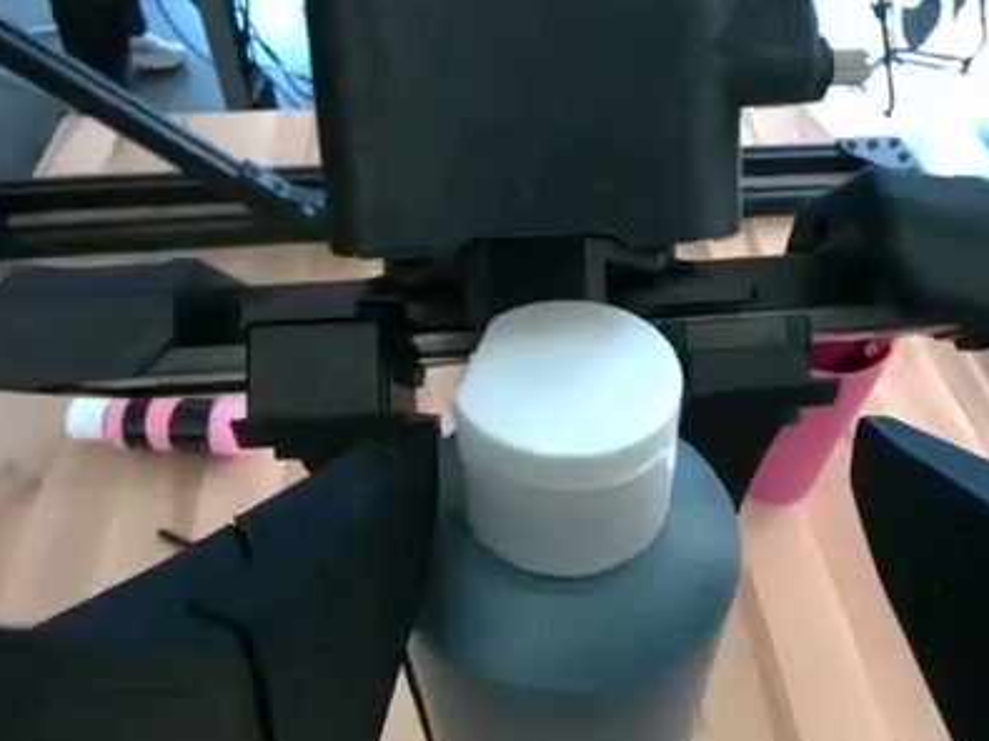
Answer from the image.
[request] In image coordinates where y increases downward, which object has the bigger y value: the white cap at (x=562, y=441) or the dark grey paint bottle at (x=554, y=627)?
[reply] The dark grey paint bottle.
[request] If the photo is trimmed a little at a time from the bottom, which of the dark grey paint bottle at (x=554, y=627) or the white cap at (x=562, y=441) gets cut off first?
[reply] The dark grey paint bottle.
